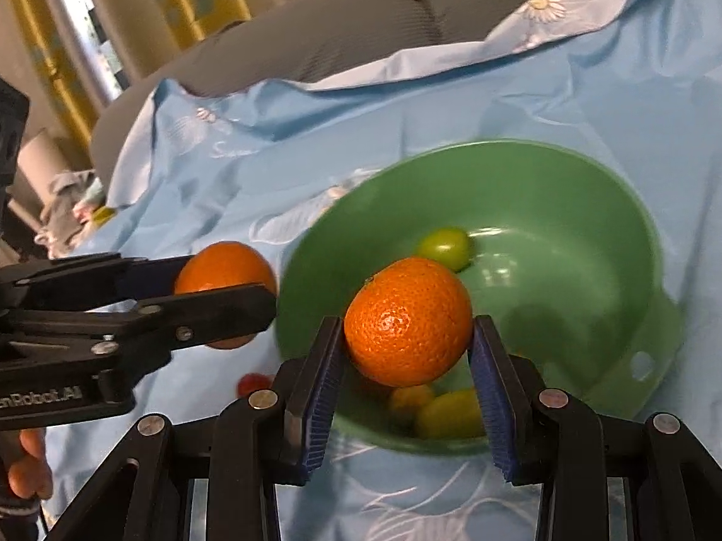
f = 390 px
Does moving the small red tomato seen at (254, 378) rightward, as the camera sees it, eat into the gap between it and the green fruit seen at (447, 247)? yes
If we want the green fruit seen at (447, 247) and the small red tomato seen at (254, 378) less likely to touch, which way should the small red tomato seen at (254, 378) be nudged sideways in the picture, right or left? left
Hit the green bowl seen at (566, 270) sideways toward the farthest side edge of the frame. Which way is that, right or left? left
